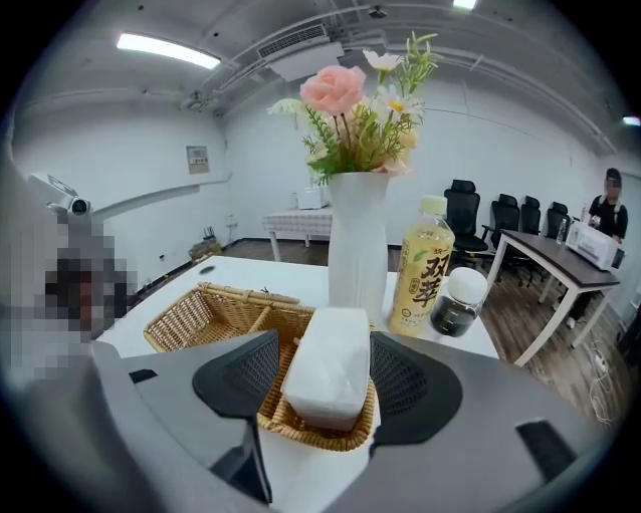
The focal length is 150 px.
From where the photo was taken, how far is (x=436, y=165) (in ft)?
5.18

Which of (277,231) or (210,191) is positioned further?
(210,191)

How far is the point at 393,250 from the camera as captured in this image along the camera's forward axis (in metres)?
2.25

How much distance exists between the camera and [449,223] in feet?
5.36

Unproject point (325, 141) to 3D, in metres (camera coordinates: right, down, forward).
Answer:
(0.004, -0.112, 0.127)

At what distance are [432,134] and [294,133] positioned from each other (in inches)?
79.89

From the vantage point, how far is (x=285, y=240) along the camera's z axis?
3.00m

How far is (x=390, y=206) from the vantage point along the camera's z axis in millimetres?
2041

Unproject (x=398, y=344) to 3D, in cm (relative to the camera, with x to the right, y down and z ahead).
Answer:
(4.1, 4.7, 6.9)

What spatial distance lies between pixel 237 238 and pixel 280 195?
1.50 metres

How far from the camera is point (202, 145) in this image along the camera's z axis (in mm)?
2070

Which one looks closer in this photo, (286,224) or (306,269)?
(306,269)

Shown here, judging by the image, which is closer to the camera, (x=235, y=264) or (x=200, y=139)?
(x=235, y=264)

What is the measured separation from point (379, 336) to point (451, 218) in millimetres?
2342

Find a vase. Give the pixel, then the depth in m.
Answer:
(358, 241), 0.172 m

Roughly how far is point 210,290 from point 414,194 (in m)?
2.41

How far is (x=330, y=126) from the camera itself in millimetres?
120

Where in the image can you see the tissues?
[330, 375]

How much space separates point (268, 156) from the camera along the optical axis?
231.4 cm
